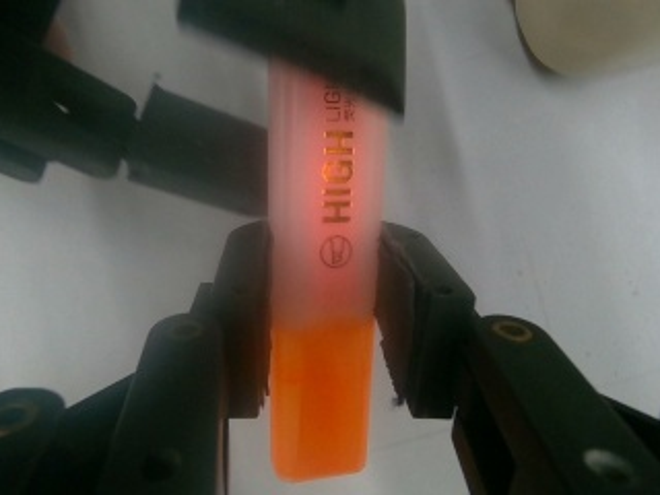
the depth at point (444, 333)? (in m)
0.076 m
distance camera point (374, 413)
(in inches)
6.3 in
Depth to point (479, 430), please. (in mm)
70 mm
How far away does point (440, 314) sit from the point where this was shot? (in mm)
75 mm
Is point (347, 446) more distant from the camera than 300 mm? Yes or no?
no
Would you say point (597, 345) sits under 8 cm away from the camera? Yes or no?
no
